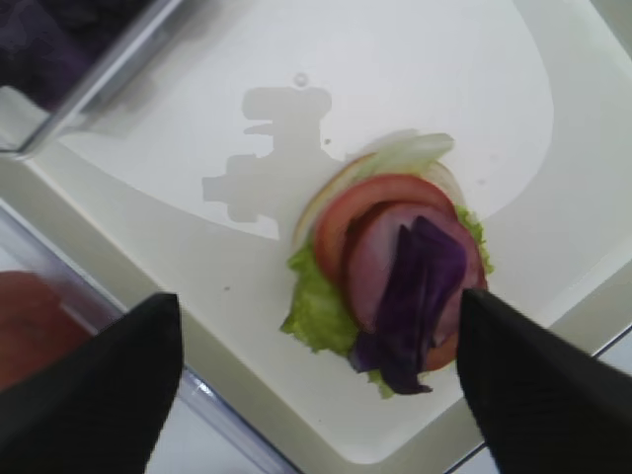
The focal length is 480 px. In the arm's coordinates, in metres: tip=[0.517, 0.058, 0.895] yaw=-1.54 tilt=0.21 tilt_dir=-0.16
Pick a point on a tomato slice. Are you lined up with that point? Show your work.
Tomato slice: pixel (341, 222)
Going straight down, the gripper lands at: (309, 248)
Offset right in the image ≈ 0.012 m
Offset up in the image ≈ 0.012 m
Image right, in the arm's axes = (cos(yaw), sin(yaw)) = (cos(-1.54), sin(-1.54)) = (0.031, -1.000)
Image up, in the arm's axes = (-sin(yaw), cos(yaw)) = (1.000, 0.031)
Move = offset right * image right + offset up * image up = 0.012 * (0.031, -1.000) + 0.012 * (1.000, 0.031) = (0.012, -0.012) m
Goal = tip + move = (0.517, 0.058) + (0.012, -0.012) = (0.529, 0.046) m
Distance to move = sqrt(0.012^2 + (-0.012)^2) = 0.017 m
Lined up (within 0.02 m)? 0.017 < 0.02, so yes
